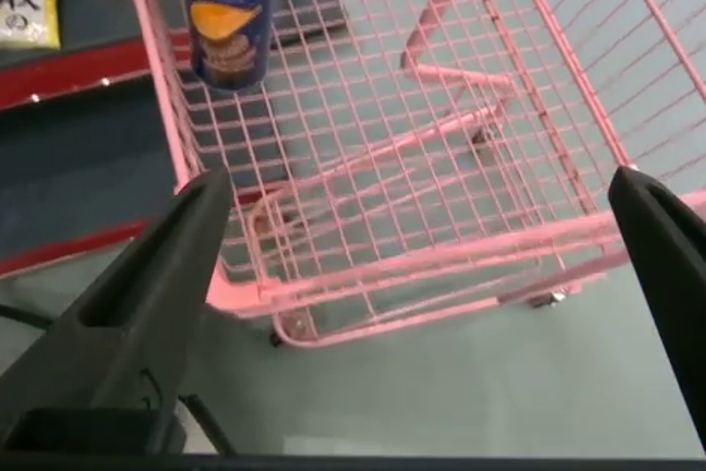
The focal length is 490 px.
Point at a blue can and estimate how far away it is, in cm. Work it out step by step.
Pixel: (228, 6)
Endpoints: (188, 11), (272, 11)
Span in pixels = 272 − 188 = 84 px
True span ≈ 5.9 cm
Distance = focal length × true span / span in pixels = 490 × 5.9 / 84 = 34.4 cm
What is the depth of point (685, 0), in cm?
131.9
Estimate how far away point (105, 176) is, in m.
0.91
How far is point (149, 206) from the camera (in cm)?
90.3
